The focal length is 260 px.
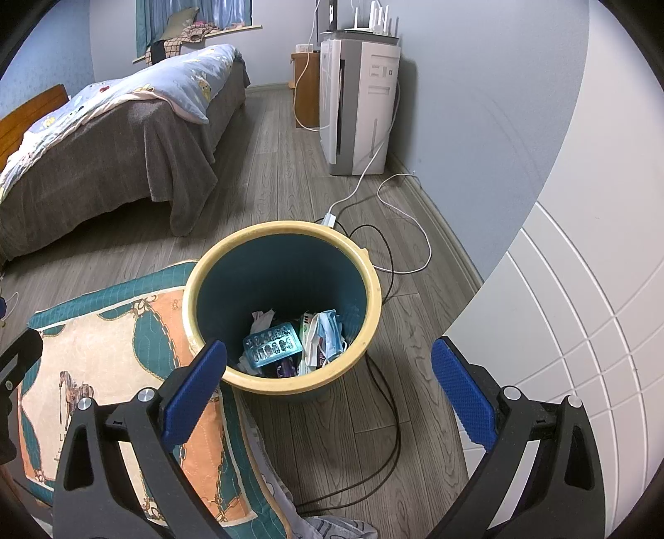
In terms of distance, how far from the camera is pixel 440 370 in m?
0.097

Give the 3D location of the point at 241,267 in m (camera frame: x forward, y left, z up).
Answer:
(0.395, 0.140, 0.007)

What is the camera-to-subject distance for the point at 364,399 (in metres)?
0.469

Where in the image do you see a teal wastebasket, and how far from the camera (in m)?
[286,265], 0.433 m

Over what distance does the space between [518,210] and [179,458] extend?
0.703 meters

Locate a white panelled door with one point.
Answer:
(581, 331)

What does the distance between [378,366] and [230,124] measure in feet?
5.900

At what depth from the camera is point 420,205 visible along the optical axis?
84.0 centimetres

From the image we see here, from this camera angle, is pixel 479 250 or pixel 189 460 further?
pixel 479 250

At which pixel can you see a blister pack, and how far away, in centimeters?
(272, 346), 42.3 centimeters

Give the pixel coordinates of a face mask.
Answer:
(329,331)

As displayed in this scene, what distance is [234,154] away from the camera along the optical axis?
115.9cm

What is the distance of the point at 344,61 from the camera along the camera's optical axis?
64.4cm

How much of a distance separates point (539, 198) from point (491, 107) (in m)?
0.370

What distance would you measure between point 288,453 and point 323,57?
1278mm

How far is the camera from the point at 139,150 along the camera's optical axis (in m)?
0.545

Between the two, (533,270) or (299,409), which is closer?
(533,270)

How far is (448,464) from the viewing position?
36.7 centimetres

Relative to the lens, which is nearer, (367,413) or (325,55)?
(367,413)

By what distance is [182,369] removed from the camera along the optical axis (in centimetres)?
8.0

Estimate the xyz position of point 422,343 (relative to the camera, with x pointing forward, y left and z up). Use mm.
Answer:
(550, -219, -169)
